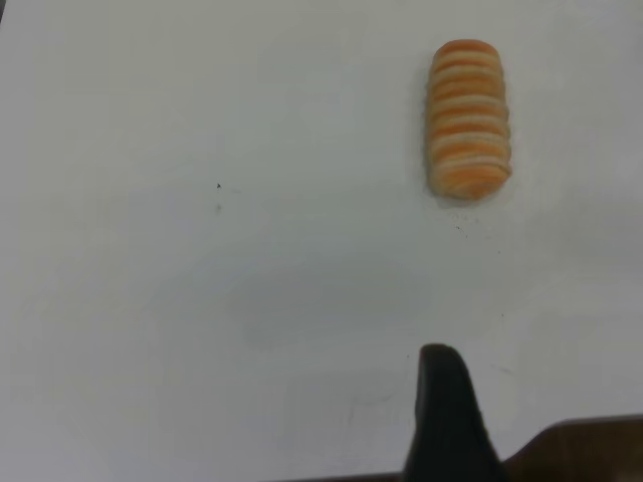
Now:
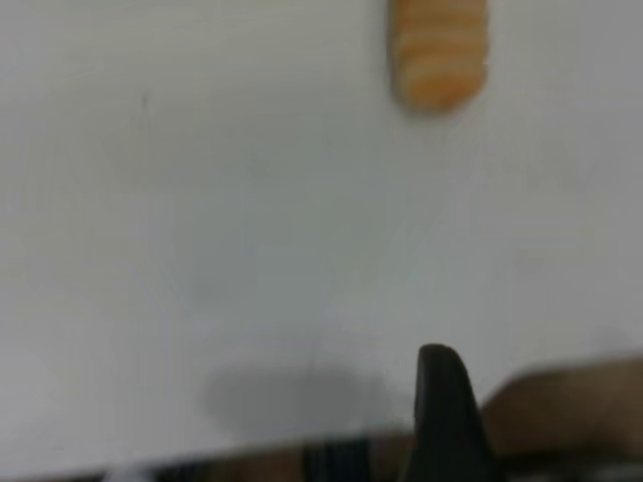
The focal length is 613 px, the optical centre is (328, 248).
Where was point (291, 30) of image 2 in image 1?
[344, 141]
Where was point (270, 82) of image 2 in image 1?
[325, 179]
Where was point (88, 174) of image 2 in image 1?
[169, 244]
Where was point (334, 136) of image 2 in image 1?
[377, 220]
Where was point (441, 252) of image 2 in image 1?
[473, 318]
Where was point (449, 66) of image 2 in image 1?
[475, 161]
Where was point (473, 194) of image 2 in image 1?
[501, 270]
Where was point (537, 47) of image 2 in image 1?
[551, 157]
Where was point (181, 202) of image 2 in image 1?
[244, 268]
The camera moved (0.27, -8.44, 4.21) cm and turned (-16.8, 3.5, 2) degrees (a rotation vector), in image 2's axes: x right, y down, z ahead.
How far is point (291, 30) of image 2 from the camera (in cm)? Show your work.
Match in image 1: (344, 141)
Lens distortion: small
Corrected for the turn = (344, 141) rotated by (16.8, -3.5, -2) degrees = (298, -60)
Parallax in y = -60 − 30 = -90 px
Pixels from centre = -60 − 248 = -308 px
Depth = (focal length × move down − pixels from centre × move ahead) ÷ parallax = (613 × (-8.44) − (-308) × 4.21) ÷ (-90) = (-5173.72 − (-1296.68)) ÷ (-90) = -3877.04 ÷ (-90) = 43.1 cm
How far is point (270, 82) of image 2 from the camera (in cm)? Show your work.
Match in image 1: (325, 179)
Lens distortion: small
Corrected for the turn = (325, 179) rotated by (16.8, -3.5, -2) degrees = (279, -15)
Parallax in y = -15 − 82 = -97 px
Pixels from centre = -15 − 248 = -263 px
Depth = (focal length × move down − pixels from centre × move ahead) ÷ parallax = (613 × (-8.44) − (-263) × 4.21) ÷ (-97) = (-5173.72 − (-1107.23)) ÷ (-97) = -4066.49 ÷ (-97) = 41.9 cm
